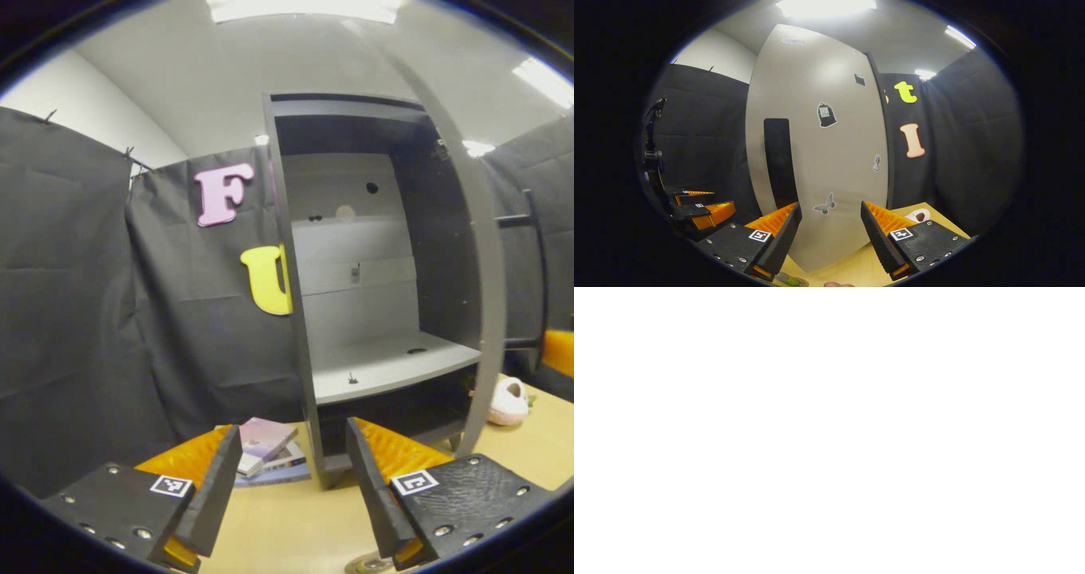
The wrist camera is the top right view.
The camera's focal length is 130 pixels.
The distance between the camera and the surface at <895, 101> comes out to 98 cm.
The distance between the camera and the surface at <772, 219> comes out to 9 cm.
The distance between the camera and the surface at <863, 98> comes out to 31 cm.
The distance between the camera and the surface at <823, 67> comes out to 24 cm.
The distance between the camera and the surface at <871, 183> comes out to 31 cm.
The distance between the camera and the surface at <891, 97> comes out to 100 cm.
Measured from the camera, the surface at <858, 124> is 29 cm away.
